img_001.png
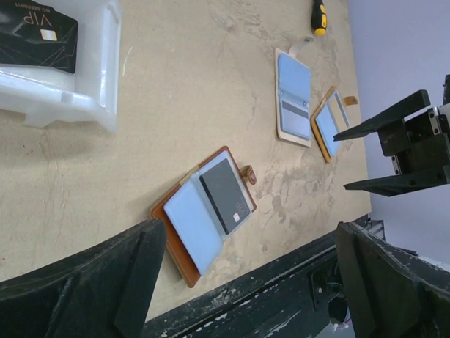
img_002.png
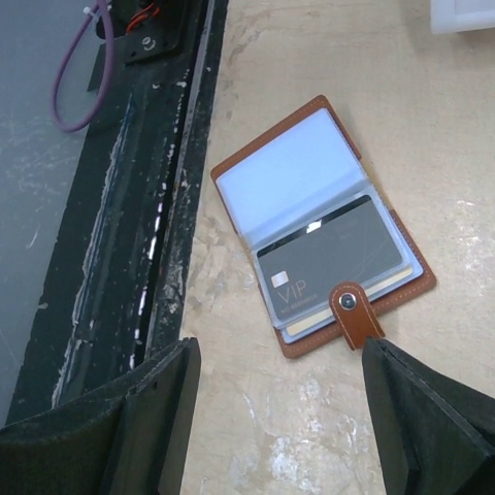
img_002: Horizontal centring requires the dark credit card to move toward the left.
